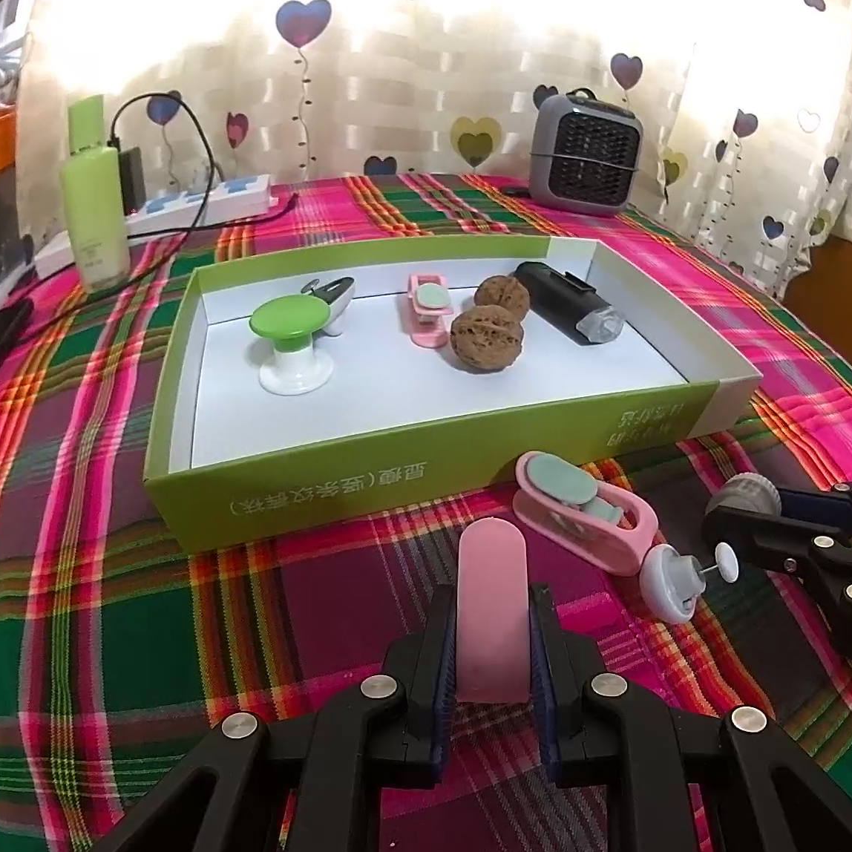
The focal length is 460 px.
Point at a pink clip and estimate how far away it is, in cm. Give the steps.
Location: (611, 547)
Endpoints: (519, 488), (650, 545)
Size in pixels = √((650 - 519)² + (545 - 488)²) = 143 px
True size ≈ 4.4 cm
Distance = focal length · true size / size in pixels = 460 · 4.4 / 143 = 14.2 cm
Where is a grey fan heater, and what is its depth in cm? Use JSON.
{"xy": [587, 142], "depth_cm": 35.6}
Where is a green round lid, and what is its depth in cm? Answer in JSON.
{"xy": [290, 316], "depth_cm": 15.8}
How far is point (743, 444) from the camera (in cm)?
20.0
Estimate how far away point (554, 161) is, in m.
0.370
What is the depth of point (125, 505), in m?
0.127
